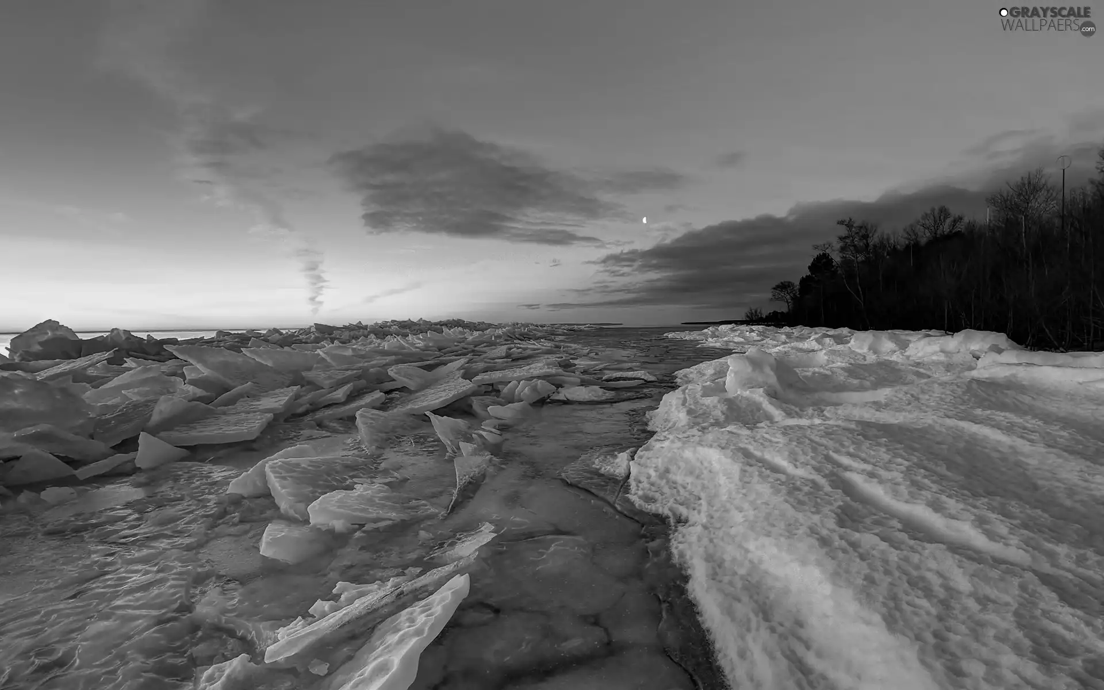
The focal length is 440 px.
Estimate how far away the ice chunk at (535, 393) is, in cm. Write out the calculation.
Endpoints: (514, 393), (556, 388)
Real size ~ 38.5 cm
Size in the image = sqrt((556 - 514)**2 + (393 - 388)**2) = 42 px
Depth = focal length * real size / size in the image = 440 * 38.5 / 42 = 403.3 cm
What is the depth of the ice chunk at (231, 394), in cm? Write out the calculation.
Endpoints: (213, 407), (255, 384)
Real size ~ 33.3 cm
Size in the image = sqrt((255 - 213)**2 + (407 - 384)**2) = 48 px
Depth = focal length * real size / size in the image = 440 * 33.3 / 48 = 305.2 cm
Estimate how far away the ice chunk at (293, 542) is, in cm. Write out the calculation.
Endpoints: (261, 537), (324, 549)
Real size ~ 20.3 cm
Size in the image = sqrt((324 - 261)**2 + (549 - 537)**2) = 64 px
Depth = focal length * real size / size in the image = 440 * 20.3 / 64 = 139.6 cm
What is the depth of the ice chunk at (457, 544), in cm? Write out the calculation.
Endpoints: (427, 560), (495, 526)
Real size ~ 24.4 cm
Size in the image = sqrt((495 - 427)**2 + (560 - 526)**2) = 76 px
Depth = focal length * real size / size in the image = 440 * 24.4 / 76 = 141.3 cm
